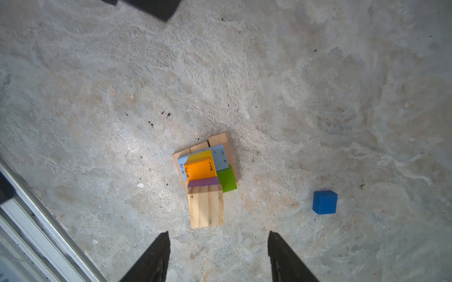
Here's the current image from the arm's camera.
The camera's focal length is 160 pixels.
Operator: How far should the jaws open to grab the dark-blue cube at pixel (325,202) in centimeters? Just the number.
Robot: 3.4
